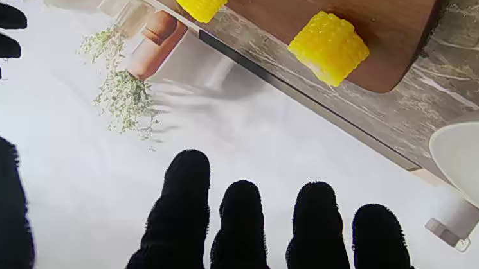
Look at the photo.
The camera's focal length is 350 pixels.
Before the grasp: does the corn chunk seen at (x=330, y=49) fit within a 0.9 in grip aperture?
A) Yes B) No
B)
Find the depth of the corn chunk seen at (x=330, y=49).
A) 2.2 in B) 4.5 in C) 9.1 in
C)
